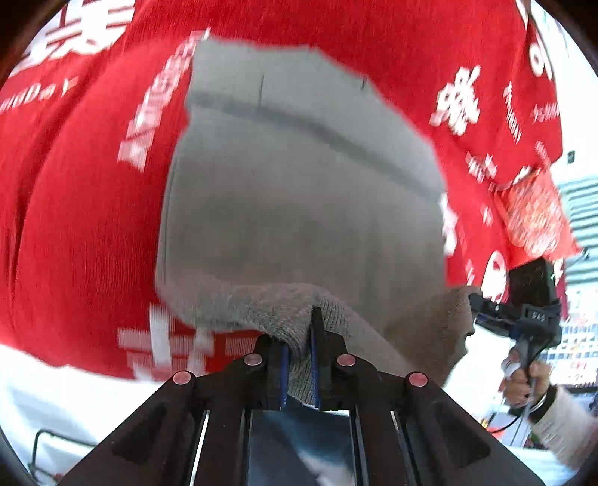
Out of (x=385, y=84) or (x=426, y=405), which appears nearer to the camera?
(x=426, y=405)

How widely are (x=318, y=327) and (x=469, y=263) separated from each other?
0.530 meters

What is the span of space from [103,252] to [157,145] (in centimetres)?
10.8

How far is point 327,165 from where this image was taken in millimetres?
247

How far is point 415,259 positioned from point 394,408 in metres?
0.273

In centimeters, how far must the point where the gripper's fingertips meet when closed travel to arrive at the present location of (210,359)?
10.9

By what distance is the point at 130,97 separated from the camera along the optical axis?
0.161 meters

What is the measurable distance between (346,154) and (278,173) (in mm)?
104

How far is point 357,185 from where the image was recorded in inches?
10.36

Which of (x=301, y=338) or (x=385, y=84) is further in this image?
(x=385, y=84)

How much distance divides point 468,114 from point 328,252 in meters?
0.593

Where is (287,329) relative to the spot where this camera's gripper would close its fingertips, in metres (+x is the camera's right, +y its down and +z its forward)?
(-0.006, -0.001, -0.030)

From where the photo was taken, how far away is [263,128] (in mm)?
216

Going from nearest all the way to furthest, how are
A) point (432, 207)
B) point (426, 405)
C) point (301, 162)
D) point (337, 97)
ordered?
point (426, 405) < point (301, 162) < point (337, 97) < point (432, 207)

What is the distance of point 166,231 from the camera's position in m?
0.168

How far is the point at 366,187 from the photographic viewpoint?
270 mm

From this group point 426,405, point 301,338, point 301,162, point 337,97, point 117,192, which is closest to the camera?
point 426,405

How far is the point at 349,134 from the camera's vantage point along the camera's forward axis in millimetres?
280

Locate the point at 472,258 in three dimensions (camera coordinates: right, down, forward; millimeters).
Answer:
(427, 9, 461)

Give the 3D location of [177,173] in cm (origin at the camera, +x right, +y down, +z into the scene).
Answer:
(-10.8, -7.2, 17.5)

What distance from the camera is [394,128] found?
352mm

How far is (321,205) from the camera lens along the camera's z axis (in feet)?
0.762

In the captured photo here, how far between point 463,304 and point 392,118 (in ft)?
1.161

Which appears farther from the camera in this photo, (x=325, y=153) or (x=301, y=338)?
(x=325, y=153)

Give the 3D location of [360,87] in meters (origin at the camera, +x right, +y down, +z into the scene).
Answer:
(0.111, -0.311, 0.338)

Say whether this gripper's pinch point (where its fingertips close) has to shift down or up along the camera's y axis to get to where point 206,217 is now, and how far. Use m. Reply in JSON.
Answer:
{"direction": "up", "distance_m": 0.066}

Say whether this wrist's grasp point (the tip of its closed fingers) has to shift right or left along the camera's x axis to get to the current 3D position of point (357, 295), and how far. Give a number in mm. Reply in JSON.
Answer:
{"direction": "right", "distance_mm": 60}
